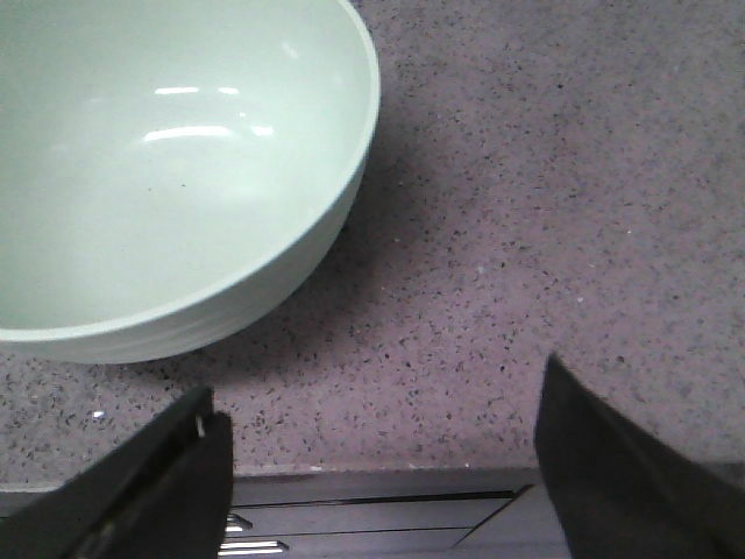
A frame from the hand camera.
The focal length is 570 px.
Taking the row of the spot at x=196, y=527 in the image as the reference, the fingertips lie above it.
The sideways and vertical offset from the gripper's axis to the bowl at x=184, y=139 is 10.3 cm left and 2.7 cm up.
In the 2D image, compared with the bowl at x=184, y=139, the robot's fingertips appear lower.
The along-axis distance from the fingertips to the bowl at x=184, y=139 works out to 21.2 cm.
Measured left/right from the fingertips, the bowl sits 10.3 cm left.
